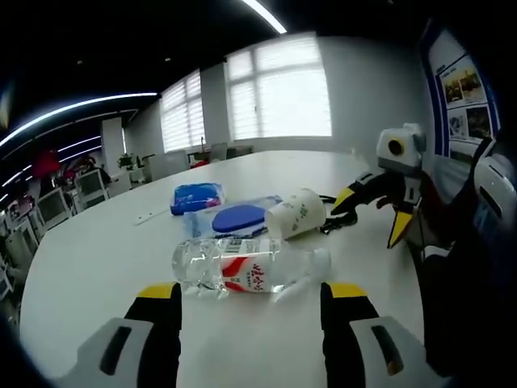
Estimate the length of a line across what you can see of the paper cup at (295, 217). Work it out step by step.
True size: about 5.7 cm
Edges: (288, 198), (301, 232)
Size in the image = sqrt((301 - 288)^2 + (232 - 198)^2) = 36 px
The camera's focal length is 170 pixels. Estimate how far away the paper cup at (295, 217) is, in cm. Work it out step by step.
Distance = focal length * true size / size in the image = 170 * 5.7 / 36 = 26.9 cm
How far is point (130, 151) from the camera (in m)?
4.715
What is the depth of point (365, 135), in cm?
171.7
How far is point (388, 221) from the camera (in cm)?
27.6
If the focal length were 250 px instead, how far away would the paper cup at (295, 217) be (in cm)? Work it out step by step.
Distance = focal length * true size / size in the image = 250 * 5.7 / 36 = 39.6 cm
